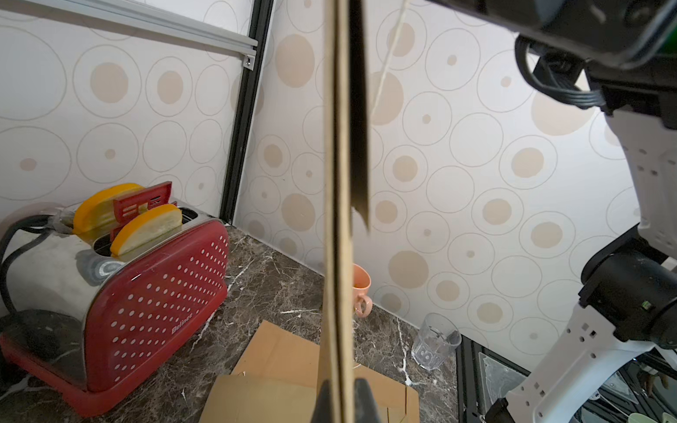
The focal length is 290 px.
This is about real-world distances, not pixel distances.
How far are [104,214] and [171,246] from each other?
0.084m

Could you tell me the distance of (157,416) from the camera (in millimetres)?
392

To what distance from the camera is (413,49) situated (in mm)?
628

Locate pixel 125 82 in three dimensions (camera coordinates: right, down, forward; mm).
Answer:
(-350, -197, 501)

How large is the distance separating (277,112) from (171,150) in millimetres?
266

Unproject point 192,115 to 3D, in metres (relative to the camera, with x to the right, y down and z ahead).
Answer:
(-0.317, -0.193, 0.654)

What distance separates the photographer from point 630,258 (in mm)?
309

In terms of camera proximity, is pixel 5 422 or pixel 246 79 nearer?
pixel 5 422

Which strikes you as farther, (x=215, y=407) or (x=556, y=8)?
(x=215, y=407)

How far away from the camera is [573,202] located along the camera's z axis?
1.966 feet

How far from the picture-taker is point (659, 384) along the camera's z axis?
0.817 meters

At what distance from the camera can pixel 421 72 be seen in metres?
0.633

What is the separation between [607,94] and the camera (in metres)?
0.203

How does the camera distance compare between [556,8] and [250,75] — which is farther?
[250,75]

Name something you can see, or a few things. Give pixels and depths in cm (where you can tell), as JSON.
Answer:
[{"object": "bag", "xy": [338, 193]}, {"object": "clear glass", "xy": [433, 342]}, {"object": "red toaster", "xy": [146, 292], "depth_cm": 36.6}]

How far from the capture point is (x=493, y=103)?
60.3cm

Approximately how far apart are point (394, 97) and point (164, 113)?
47.3 cm

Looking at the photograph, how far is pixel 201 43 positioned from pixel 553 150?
73.1 centimetres
